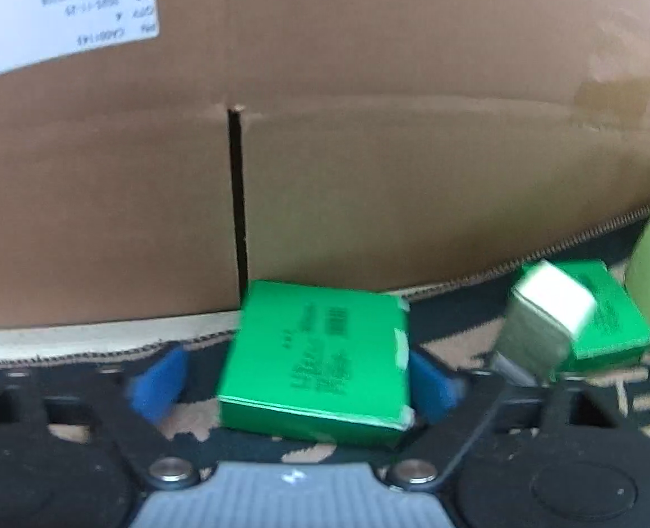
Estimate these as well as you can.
[request] Tell me which of point (451,469) and point (88,322) is more distant from the lens.
[reply] Point (88,322) is the more distant one.
[request] Tell me which of point (171,259) and point (432,401) is more distant from the lens.
[reply] Point (171,259) is the more distant one.
[request] Tell me which of point (330,40) and point (489,282) is more distant from the lens.
[reply] Point (489,282) is the more distant one.
[request] Point (151,176) is how far from the camera?
[reply] Maybe 11.0 cm.
